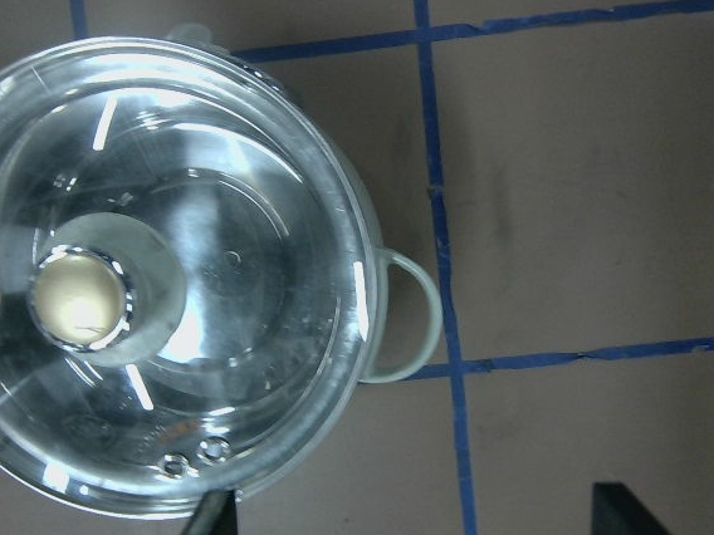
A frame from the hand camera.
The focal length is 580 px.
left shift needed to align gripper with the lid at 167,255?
Yes.

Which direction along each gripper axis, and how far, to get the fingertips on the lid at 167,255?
Left by 101 millimetres, up by 62 millimetres, forward by 105 millimetres.

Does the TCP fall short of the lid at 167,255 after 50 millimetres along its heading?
Yes.

